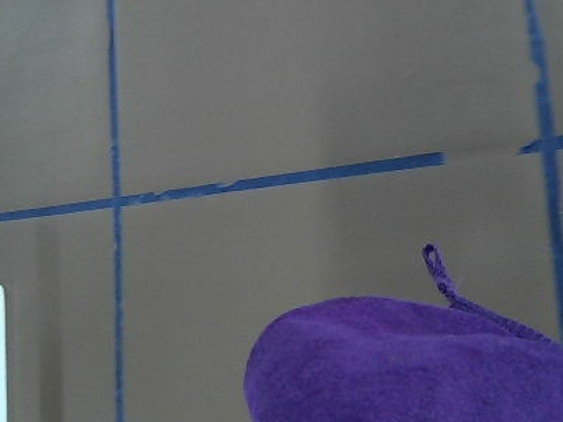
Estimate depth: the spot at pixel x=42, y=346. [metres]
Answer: About 0.666 metres
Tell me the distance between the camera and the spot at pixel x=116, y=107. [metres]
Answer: About 0.649 metres
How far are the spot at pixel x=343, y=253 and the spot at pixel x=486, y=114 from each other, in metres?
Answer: About 0.152 metres
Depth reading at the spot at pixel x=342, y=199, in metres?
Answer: About 0.526 metres
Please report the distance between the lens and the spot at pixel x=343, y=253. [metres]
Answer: About 0.521 metres
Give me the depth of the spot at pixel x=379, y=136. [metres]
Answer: About 0.517 metres
